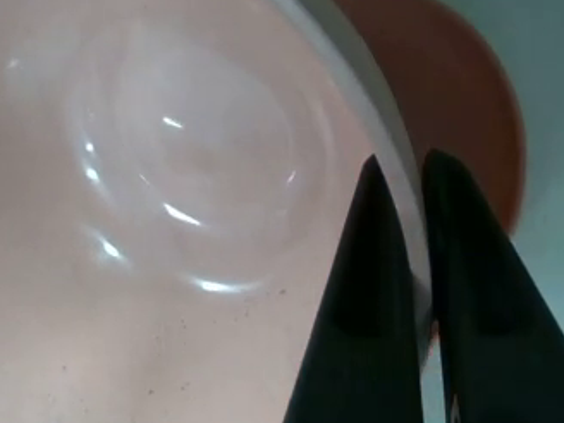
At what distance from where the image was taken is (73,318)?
178 mm

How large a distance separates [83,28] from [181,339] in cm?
9.0

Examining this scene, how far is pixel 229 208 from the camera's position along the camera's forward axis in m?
0.165

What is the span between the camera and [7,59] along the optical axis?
0.518ft

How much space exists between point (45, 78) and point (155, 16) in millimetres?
39

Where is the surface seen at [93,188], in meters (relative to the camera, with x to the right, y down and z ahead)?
(-0.054, -0.007, 0.175)

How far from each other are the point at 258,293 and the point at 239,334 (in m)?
0.013

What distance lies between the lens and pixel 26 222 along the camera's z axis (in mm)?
177

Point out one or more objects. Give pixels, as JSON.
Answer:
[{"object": "orange dish", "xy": [473, 95]}]

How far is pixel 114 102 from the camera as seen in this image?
6.39 inches

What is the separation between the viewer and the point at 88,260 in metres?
0.180

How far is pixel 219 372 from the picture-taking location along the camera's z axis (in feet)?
0.538

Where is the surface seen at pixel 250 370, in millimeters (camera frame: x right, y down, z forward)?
(-8, 44, 160)

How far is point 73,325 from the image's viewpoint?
0.177 m
